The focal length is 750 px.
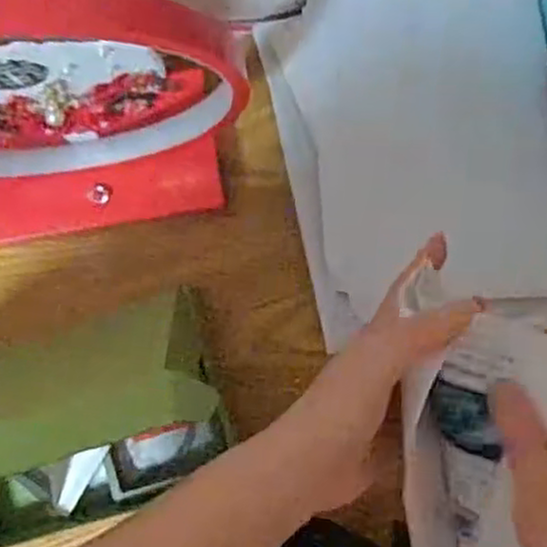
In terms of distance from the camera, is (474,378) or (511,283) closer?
(474,378)

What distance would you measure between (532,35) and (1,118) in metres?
0.354

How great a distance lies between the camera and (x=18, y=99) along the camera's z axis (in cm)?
43.3

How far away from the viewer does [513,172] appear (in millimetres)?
519

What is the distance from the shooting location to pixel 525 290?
515mm

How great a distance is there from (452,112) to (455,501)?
0.887 ft

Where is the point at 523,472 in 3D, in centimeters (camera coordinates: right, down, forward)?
(11.5, 9.1, 34.5)

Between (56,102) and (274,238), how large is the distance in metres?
0.191

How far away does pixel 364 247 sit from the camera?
1.686 feet

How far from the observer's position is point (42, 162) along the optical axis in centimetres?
52.2

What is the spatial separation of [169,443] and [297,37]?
0.991ft

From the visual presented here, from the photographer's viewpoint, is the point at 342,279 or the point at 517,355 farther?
the point at 342,279

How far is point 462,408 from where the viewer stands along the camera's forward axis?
37.1cm

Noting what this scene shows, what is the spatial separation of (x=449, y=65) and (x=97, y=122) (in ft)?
0.801

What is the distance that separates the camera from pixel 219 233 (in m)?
0.556

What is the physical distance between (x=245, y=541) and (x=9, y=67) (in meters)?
0.264

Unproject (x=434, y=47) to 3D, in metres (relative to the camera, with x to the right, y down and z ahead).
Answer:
(0.111, -0.157, 0.525)

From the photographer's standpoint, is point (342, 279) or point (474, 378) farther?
point (342, 279)

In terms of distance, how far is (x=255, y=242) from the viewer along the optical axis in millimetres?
555

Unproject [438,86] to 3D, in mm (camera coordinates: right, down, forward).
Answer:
(114, -130, 526)

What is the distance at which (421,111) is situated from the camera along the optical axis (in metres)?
0.528
